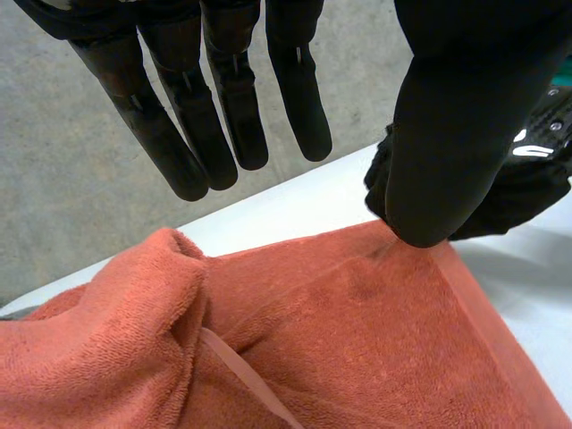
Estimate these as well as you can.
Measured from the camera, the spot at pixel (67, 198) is 60.2 cm away.
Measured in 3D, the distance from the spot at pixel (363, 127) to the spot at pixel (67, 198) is 61.5 cm.
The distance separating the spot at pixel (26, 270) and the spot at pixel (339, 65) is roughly 71.3 cm.
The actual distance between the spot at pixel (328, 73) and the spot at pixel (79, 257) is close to 60.7 cm.
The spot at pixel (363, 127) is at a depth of 80.4 cm.
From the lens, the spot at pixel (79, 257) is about 63.0 cm away.
